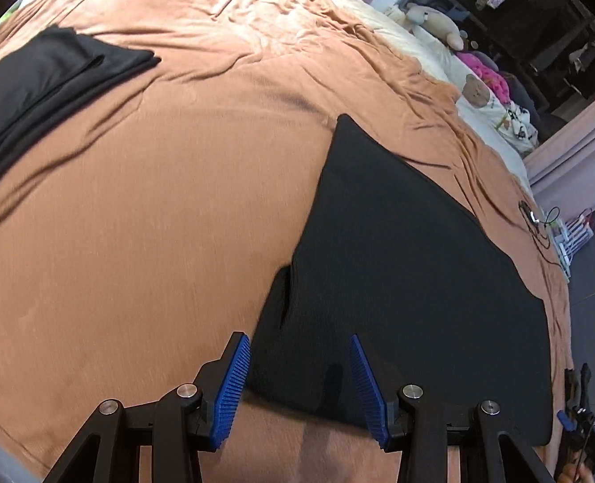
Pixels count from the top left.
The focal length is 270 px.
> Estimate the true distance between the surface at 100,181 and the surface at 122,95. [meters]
Approx. 0.107m.
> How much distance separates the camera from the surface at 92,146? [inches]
Approx. 5.9in.
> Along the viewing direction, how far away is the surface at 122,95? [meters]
Approx. 0.185m.
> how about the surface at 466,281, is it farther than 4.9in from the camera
Yes.
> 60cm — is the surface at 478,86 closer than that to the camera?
No.
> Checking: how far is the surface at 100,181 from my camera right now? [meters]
Approx. 0.142m.
